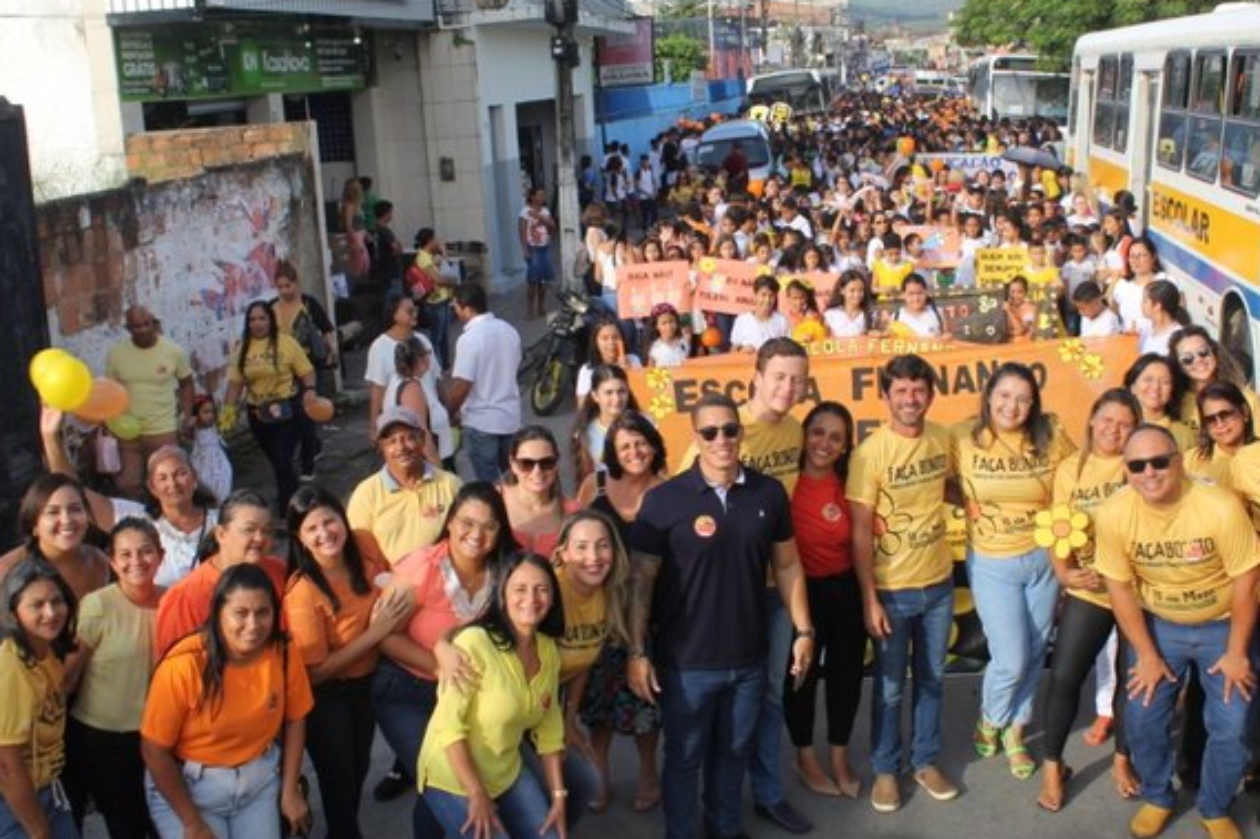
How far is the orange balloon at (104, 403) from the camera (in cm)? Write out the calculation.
Edge pixels: (115, 380), (87, 423)
Actual size ≈ 25.7 cm
Size in the image = √((115 − 87)² + (423 − 380)²) = 51 px
Focal length ≈ 1570 px
Distance = focal length × actual size ÷ size in the image = 1570 × 25.7 ÷ 51 = 791.2 cm
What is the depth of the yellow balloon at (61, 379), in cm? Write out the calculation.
Edge pixels: (60, 347), (60, 411)
Actual size ≈ 29.7 cm
Size in the image = 411 − 347 = 64 px
Distance = focal length × actual size ÷ size in the image = 1570 × 29.7 ÷ 64 = 728.6 cm
